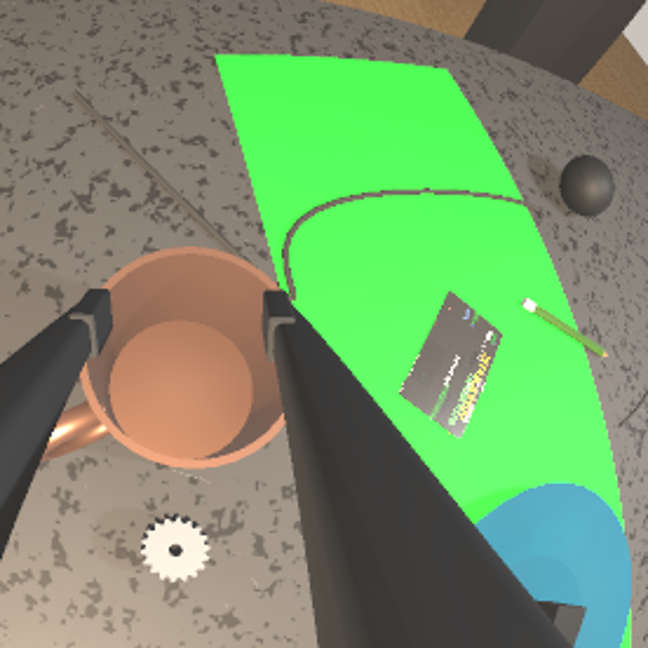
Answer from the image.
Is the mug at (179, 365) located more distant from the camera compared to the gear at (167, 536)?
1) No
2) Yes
2
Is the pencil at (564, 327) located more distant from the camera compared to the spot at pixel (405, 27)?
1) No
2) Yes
1
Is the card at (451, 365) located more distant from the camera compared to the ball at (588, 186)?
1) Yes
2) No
2
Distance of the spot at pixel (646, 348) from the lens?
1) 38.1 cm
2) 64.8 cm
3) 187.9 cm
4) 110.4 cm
1
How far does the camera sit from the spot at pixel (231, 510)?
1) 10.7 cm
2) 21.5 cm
2
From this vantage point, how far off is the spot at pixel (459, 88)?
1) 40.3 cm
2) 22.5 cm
1
